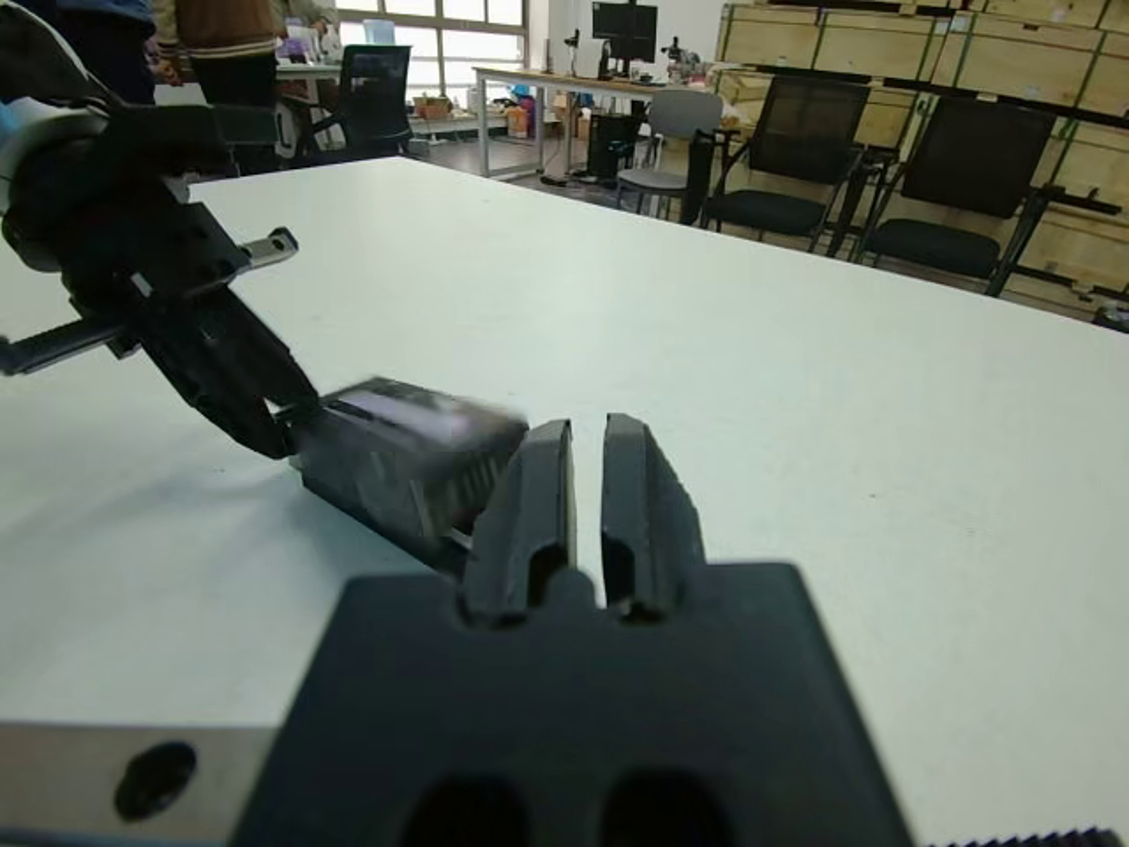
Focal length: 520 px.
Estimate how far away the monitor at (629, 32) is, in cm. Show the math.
Real span ≈ 36.9 cm
Endpoints: (593, 32), (655, 32)
Span in the image = 655 - 593 = 62 px
Distance = focal length * real span / span in the image = 520 * 36.9 / 62 = 309.5 cm
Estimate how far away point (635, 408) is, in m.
0.321
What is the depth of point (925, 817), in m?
0.155
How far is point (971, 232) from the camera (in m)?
1.982
